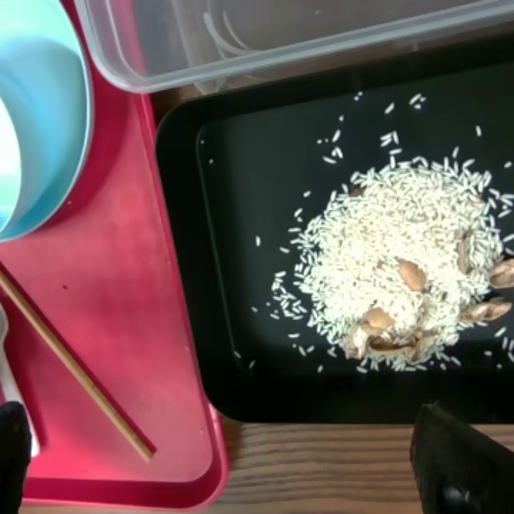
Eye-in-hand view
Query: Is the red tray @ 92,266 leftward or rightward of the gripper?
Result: Left
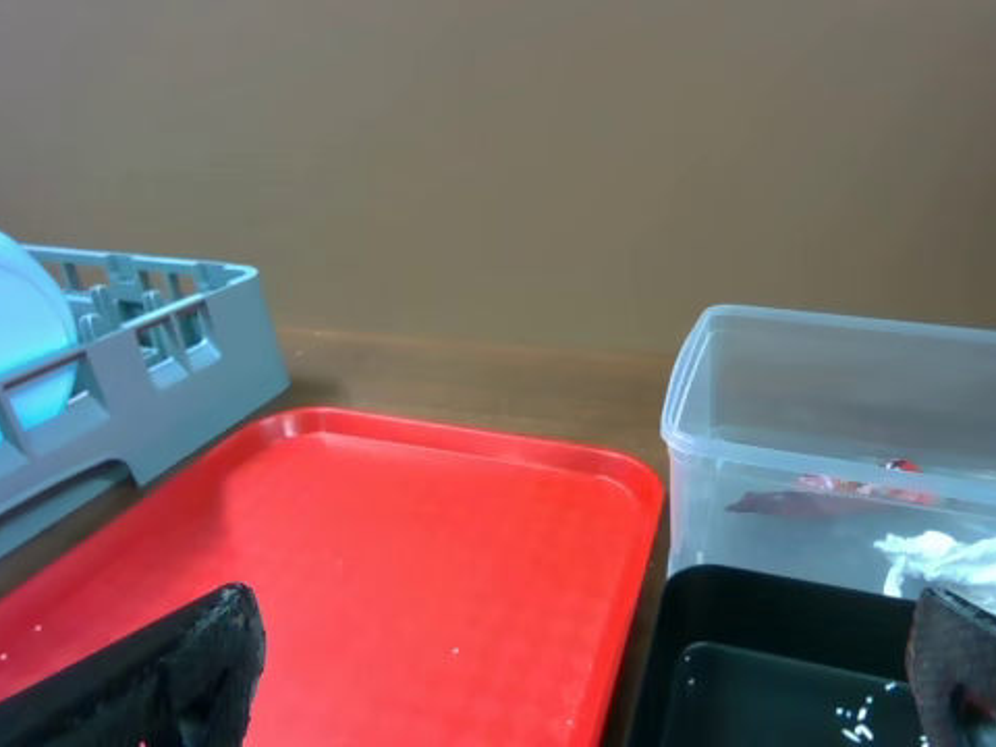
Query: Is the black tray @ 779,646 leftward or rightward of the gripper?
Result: Right
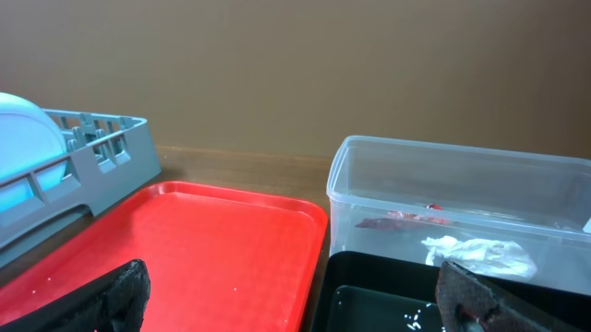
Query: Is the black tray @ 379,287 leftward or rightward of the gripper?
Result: Right
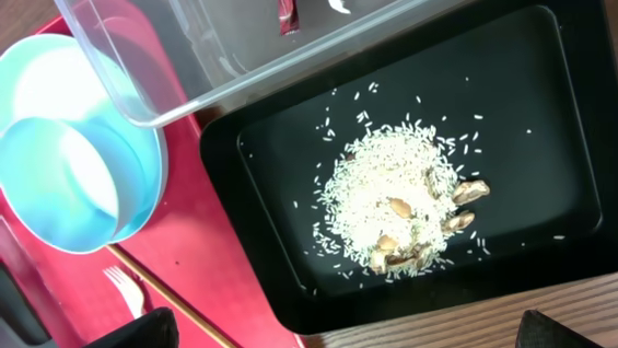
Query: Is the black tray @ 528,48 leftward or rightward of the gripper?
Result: Right
